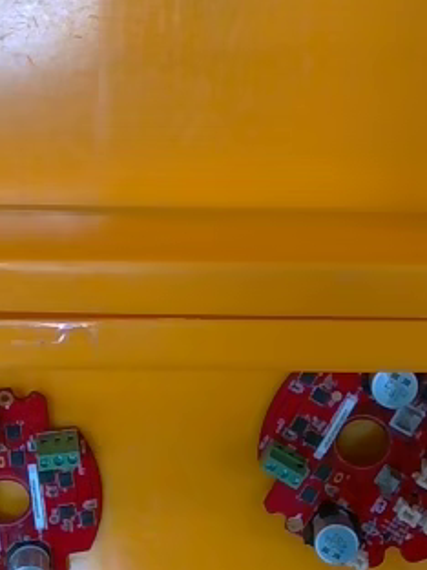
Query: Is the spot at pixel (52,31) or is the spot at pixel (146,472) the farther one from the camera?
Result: The spot at pixel (146,472).
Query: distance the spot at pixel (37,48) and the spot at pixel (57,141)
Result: ~3.1 centimeters.
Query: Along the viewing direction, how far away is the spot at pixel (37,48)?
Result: ~24.0 centimeters.
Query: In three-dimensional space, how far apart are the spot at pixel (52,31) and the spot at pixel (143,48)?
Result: ~3.1 centimeters.
